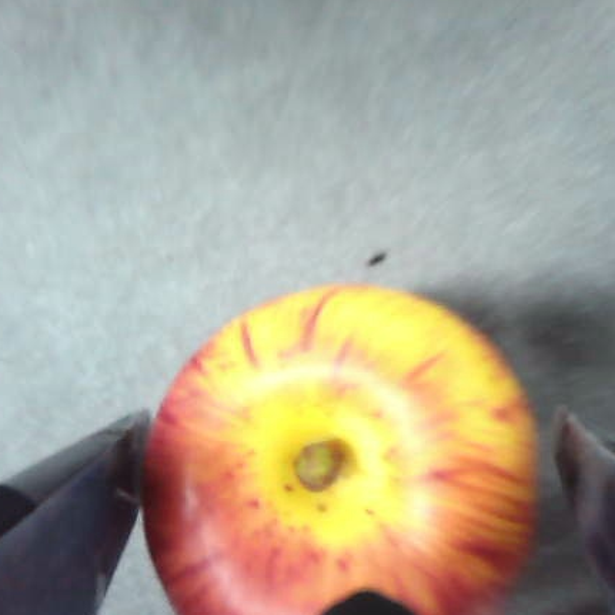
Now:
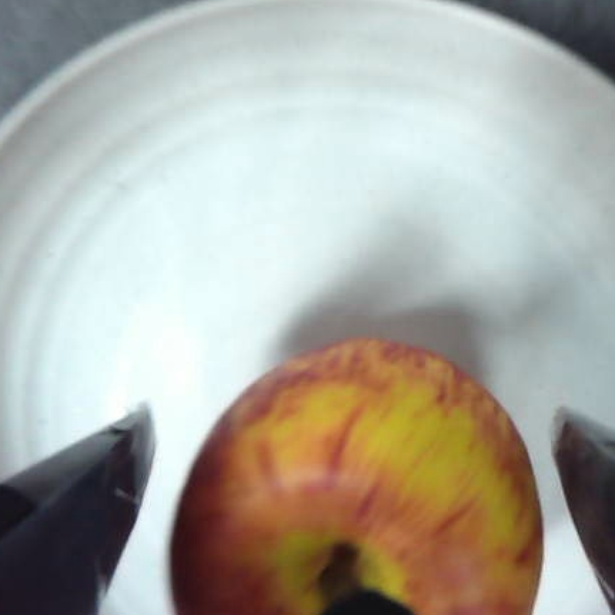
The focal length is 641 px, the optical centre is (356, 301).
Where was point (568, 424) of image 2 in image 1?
on the gripper
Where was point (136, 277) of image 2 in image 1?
out of view
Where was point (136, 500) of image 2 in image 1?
on the gripper
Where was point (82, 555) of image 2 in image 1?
on the gripper
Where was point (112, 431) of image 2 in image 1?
on the gripper
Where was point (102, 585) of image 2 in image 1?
on the gripper
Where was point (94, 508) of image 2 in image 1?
on the gripper
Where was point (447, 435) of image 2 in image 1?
moved
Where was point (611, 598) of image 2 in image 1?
on the gripper
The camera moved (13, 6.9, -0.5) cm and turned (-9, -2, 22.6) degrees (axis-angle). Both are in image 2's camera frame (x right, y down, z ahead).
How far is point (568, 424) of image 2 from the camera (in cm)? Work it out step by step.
Same point in image 1: it moves with the camera, so can't triangulate
Depth ≈ 12.7 cm
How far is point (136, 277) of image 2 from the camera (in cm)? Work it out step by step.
Same point in image 1: out of view, so can't triangulate
Depth ≈ 16.5 cm
